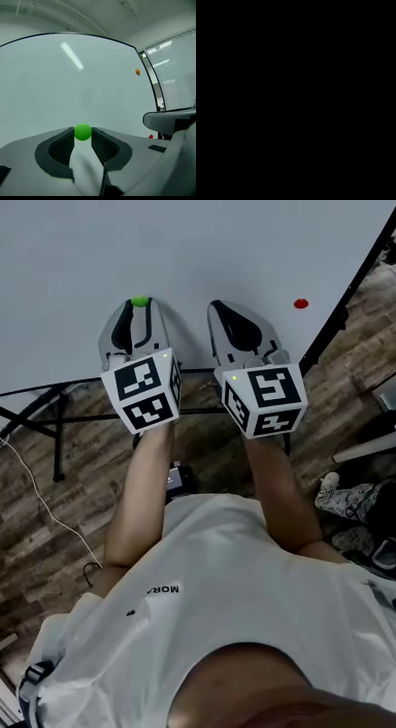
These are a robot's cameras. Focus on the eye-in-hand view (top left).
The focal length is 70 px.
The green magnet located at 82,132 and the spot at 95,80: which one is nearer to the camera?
The green magnet located at 82,132
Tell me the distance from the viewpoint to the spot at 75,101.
Around 18.3 centimetres
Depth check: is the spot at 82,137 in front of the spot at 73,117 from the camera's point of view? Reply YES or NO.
YES
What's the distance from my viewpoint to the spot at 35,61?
Around 16.3 centimetres
